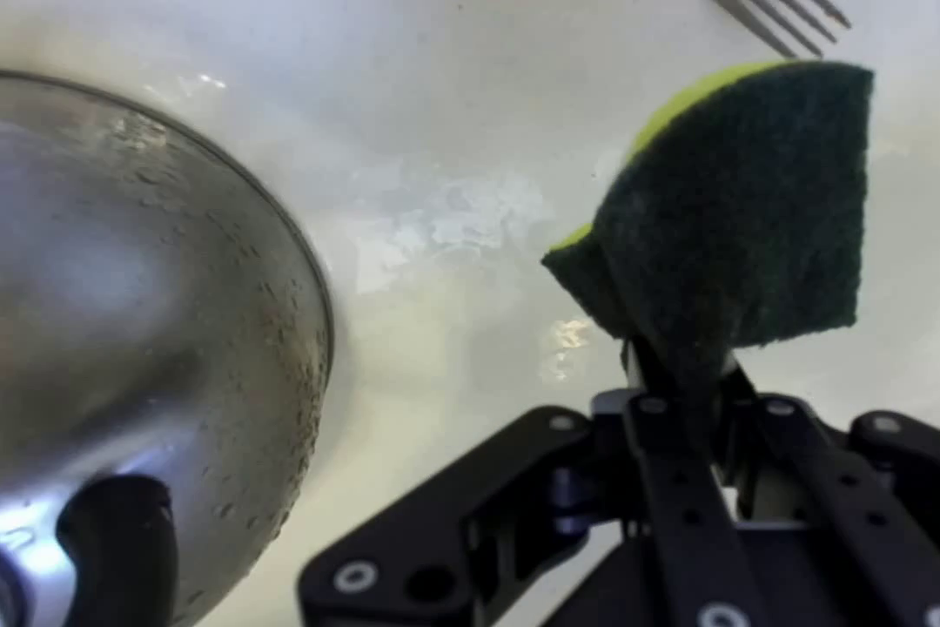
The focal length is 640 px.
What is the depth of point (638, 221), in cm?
12.8
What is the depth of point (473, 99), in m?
0.24
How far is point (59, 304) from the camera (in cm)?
15.4
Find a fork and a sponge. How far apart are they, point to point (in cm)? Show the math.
Fork: at (755, 29), depth ≈ 24.1 cm
Sponge: at (713, 264), depth ≈ 13.0 cm
Difference in the image plane ≈ 10.6 cm
Depth difference = 24.1 − 13.0 = 11.1 cm
Distance = √(difference in the image plane² + depth difference²) = √(10.6² + 11.1²) = 15.3 cm
